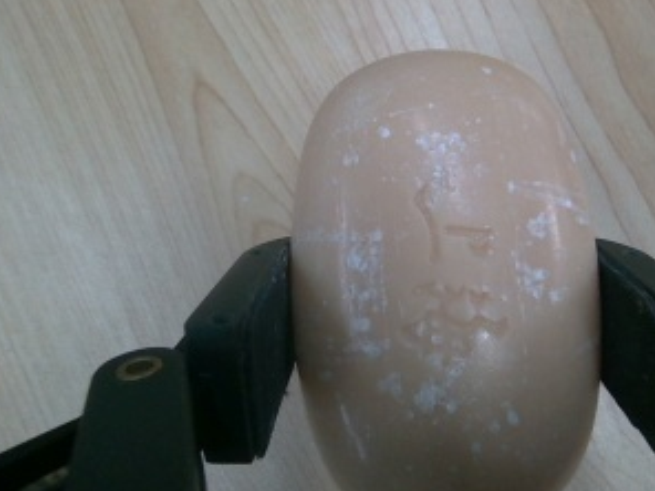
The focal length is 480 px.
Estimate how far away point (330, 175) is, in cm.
7.5
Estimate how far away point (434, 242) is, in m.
0.070
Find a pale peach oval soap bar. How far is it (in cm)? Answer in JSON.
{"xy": [445, 264], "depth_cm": 7.0}
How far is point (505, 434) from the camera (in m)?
0.068
